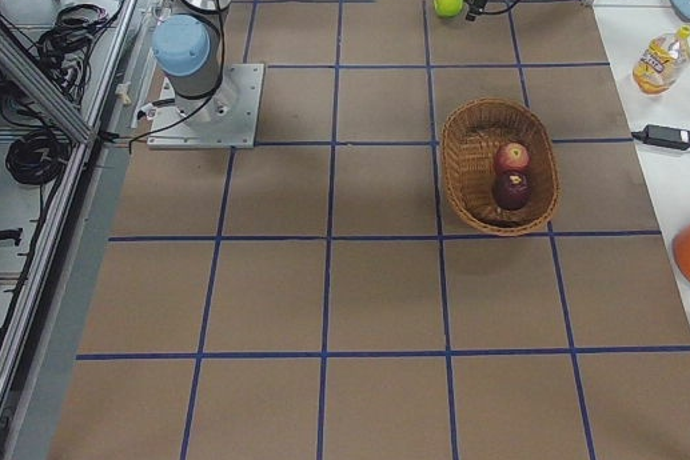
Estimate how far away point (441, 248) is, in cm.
104.8
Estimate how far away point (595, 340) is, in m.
0.953
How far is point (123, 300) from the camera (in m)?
0.997
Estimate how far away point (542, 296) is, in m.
0.997
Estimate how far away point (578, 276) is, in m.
1.014
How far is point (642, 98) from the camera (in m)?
1.335
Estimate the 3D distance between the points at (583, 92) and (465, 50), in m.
0.324
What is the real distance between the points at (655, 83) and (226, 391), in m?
1.277
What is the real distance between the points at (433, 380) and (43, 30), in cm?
233.9
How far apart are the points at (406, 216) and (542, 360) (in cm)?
39.0
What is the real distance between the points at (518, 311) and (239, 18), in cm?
105.8
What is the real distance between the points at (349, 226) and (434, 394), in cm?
37.5
